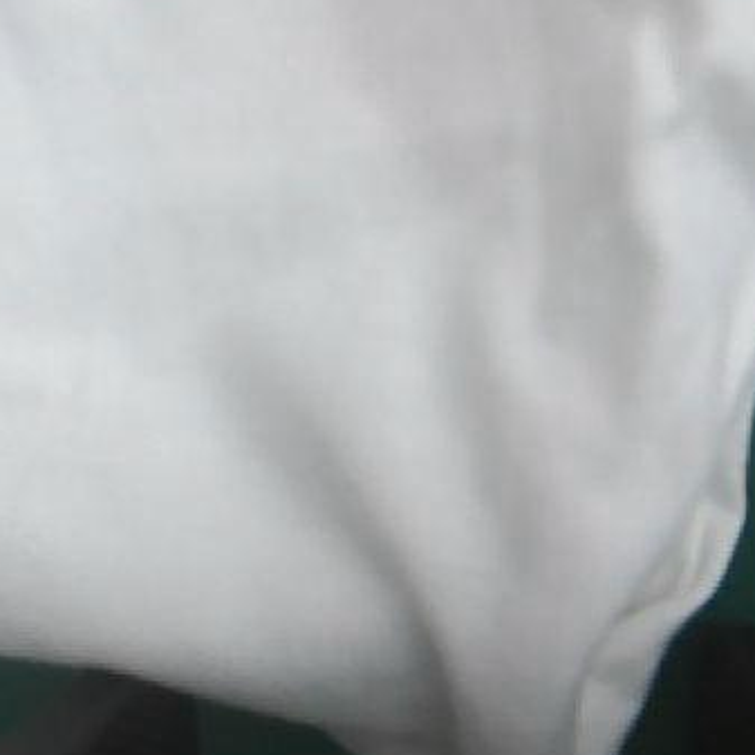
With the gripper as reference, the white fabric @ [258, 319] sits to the left.
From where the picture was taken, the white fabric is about four inches away.
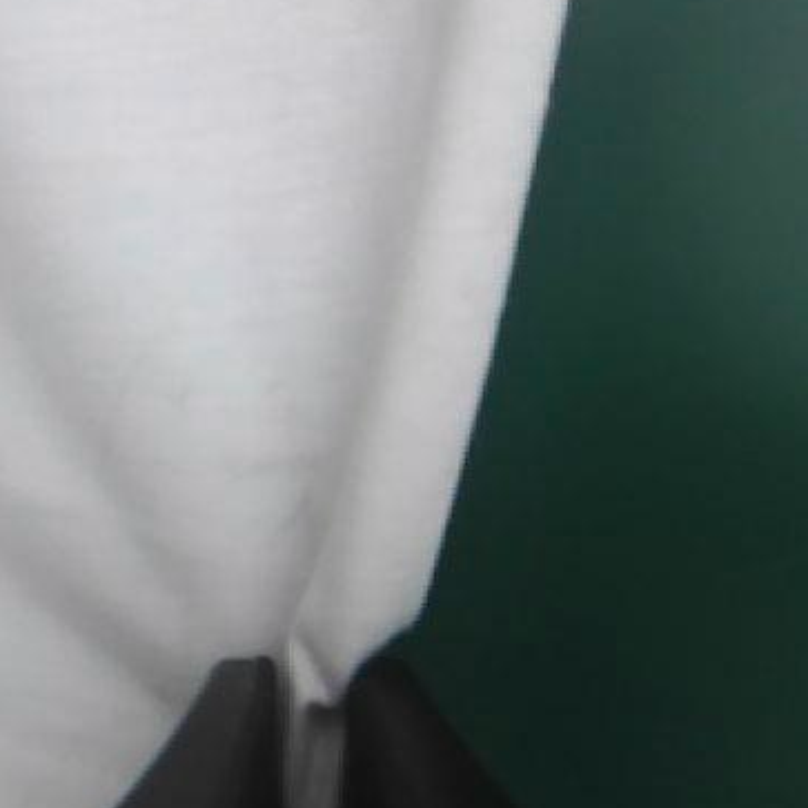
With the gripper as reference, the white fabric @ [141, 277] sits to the left.
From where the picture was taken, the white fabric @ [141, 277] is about five inches away.
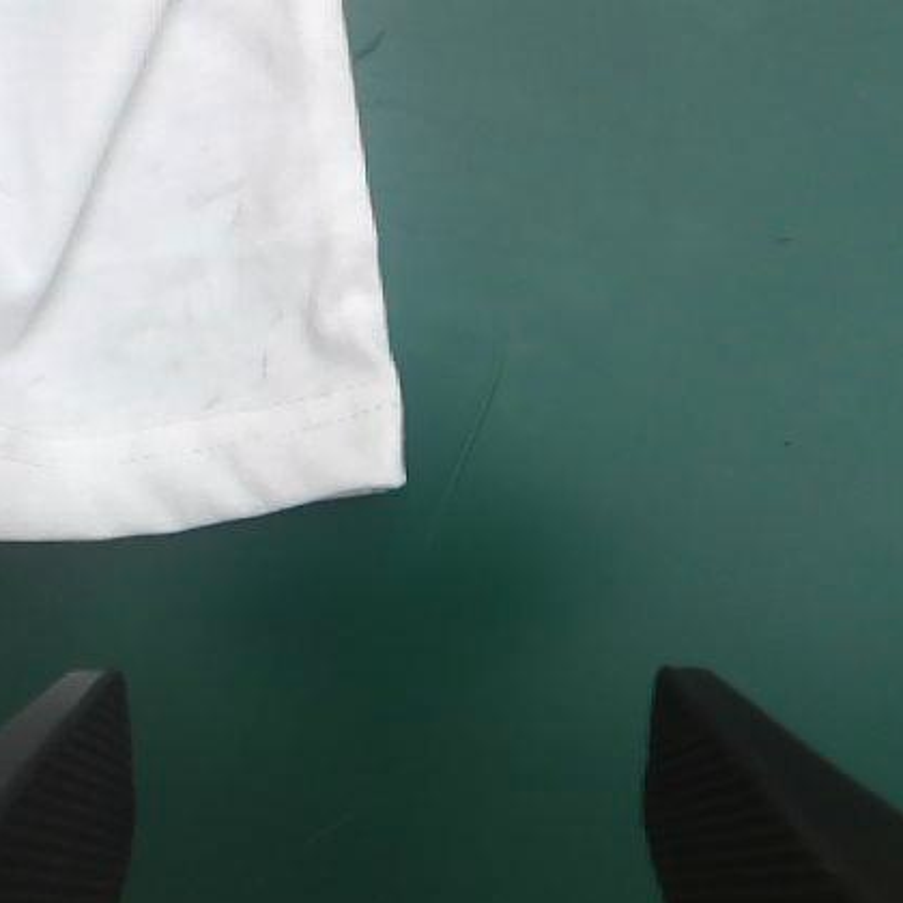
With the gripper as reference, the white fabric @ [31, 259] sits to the left.
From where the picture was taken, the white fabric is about eight inches away.
